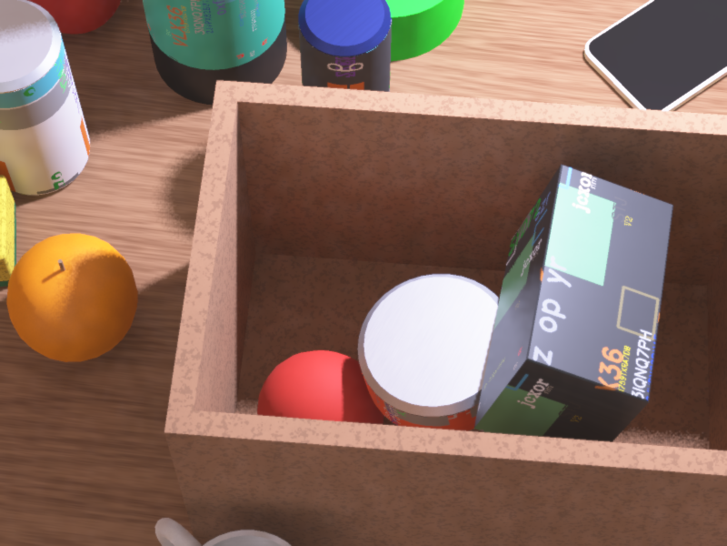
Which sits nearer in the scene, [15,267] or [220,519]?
[220,519]

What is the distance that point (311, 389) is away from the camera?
88.8 cm

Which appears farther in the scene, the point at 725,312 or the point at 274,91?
the point at 725,312

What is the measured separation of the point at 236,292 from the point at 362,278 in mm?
106

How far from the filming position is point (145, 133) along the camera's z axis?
105.1cm

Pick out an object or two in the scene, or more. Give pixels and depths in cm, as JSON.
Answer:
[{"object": "can", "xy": [429, 350], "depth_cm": 87.2}]

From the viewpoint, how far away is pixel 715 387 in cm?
94.3

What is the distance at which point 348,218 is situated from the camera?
0.96m

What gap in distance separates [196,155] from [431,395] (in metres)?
0.27

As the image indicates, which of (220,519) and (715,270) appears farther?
(715,270)

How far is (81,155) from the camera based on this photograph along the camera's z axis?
102.3 centimetres

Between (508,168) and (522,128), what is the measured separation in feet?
0.14

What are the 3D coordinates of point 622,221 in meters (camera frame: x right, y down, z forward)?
(0.131, -0.026, 0.834)

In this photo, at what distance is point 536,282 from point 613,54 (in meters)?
0.31

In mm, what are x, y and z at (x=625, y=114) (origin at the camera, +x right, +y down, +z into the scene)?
(137, -83, 856)

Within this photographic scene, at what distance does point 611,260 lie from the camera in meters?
0.82

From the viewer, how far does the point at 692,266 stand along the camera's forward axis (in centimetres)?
97.7

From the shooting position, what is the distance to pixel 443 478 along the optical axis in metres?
0.80
